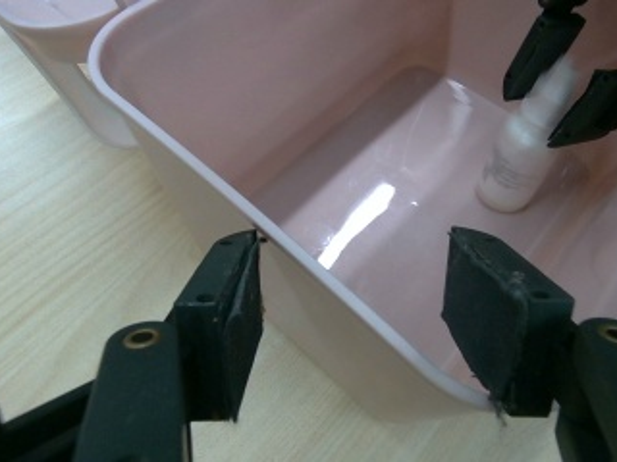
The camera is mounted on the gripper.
> What's the range from the camera to the spot at pixel 16,432? Reply in plain English.
The range from the camera to the spot at pixel 16,432 is 5.9 cm.
> Is the spot at pixel 122,158 located more distant from the camera compared to the spot at pixel 504,143?
yes
> Which one's further back, the spot at pixel 562,181 or the spot at pixel 236,343? Reply in plain English.
For the spot at pixel 562,181 versus the spot at pixel 236,343, the deeper object is the spot at pixel 562,181.
> Check whether the distance from the camera to the spot at pixel 143,318 is below 30 cm.
yes
> If I drew a straight line from the spot at pixel 16,432 to the spot at pixel 236,343, how long would it be? Reply in plain English.
The distance separating the spot at pixel 16,432 and the spot at pixel 236,343 is roughly 3.3 cm.
> How far is the spot at pixel 220,122 from where the picture was taken? Reply in plain English.
The depth at the spot at pixel 220,122 is 19.3 cm.
